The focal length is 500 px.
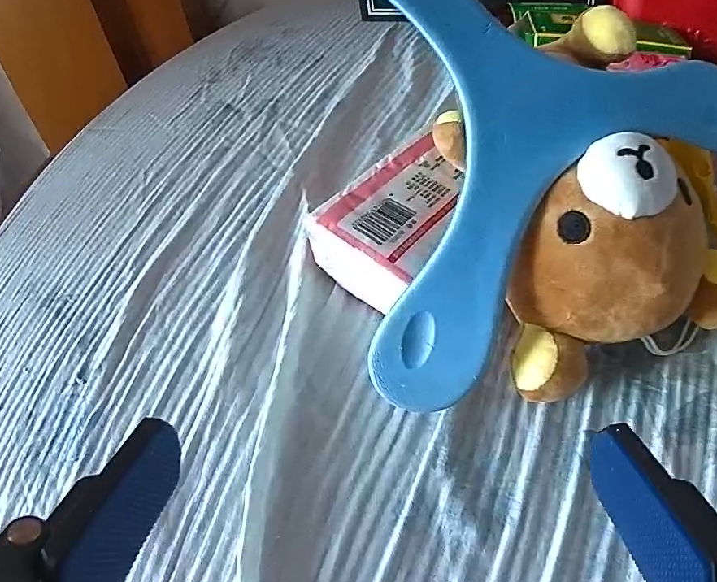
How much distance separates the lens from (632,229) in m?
0.19

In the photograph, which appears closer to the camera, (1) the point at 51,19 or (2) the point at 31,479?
(2) the point at 31,479

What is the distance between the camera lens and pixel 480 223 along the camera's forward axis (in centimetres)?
20.6

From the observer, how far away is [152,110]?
492mm

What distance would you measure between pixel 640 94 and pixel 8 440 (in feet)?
1.41

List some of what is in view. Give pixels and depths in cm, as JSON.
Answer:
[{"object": "brown bear plush", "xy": [610, 261], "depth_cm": 19.1}, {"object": "pink packet", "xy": [383, 228], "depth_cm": 25.9}, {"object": "striped cloth", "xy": [236, 220], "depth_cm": 35.5}, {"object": "blue three-armed boomerang", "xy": [505, 115], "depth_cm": 19.7}]

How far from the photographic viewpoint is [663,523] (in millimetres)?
70

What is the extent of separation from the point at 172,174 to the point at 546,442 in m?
0.36

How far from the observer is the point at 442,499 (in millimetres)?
219

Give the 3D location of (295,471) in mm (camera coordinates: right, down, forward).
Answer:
(-32, 91, 239)

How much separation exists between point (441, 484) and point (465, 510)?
0.02m

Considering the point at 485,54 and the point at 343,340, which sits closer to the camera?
the point at 485,54

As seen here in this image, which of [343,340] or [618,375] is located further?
[343,340]

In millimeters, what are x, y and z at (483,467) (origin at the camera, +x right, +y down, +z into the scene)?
(60, 86, 226)

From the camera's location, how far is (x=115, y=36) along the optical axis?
62.8 centimetres

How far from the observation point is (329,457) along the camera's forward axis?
242 millimetres

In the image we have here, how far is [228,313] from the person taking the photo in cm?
30.4

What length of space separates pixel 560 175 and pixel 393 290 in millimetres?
100
